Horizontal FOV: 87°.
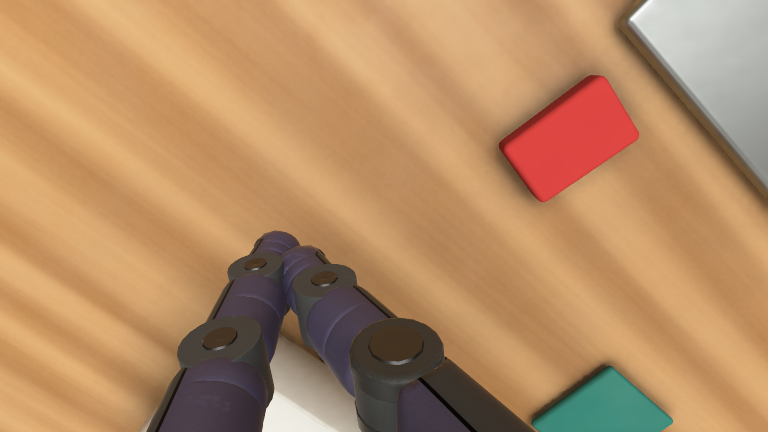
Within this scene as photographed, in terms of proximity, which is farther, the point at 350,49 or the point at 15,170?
the point at 15,170

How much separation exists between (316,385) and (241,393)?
0.151m

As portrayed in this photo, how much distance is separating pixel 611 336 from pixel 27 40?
0.323 metres

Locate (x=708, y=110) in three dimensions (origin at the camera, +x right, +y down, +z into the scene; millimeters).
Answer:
(139, -45, 173)

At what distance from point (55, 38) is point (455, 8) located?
0.575ft

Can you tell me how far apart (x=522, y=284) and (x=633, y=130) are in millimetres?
91

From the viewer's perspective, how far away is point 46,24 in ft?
0.576

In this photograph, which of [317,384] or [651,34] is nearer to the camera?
[651,34]

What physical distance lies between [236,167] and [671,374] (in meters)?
0.268

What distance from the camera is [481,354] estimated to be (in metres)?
0.232

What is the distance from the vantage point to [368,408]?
79 millimetres

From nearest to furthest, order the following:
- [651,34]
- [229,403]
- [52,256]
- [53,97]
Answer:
[229,403] < [651,34] < [53,97] < [52,256]

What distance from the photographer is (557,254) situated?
0.208 meters

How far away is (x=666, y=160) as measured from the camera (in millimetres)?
190

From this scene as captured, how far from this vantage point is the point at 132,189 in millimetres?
202

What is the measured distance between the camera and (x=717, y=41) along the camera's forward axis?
163 mm

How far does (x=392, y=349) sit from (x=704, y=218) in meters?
0.199

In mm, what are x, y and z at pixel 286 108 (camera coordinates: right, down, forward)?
(-45, -50, 186)

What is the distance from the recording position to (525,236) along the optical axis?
20.5 centimetres

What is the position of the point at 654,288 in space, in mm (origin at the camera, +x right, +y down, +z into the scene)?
(144, 39, 214)

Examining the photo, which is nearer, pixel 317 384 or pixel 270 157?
pixel 270 157

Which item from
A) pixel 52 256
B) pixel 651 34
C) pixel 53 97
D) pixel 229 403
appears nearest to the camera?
pixel 229 403

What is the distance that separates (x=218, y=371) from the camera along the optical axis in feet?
0.256
